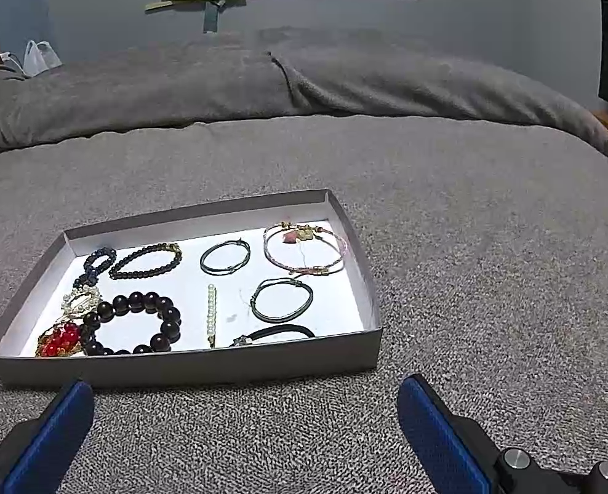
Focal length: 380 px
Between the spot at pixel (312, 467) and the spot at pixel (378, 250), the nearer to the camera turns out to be the spot at pixel (312, 467).
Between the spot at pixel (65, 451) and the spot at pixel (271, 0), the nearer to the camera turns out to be the spot at pixel (65, 451).
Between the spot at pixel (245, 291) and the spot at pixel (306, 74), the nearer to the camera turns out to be the spot at pixel (245, 291).
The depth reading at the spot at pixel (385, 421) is 20.0 centimetres.
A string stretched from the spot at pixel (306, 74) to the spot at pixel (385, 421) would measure 67.1 centimetres.
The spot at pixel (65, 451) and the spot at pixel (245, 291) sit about 23.5 centimetres from each other.
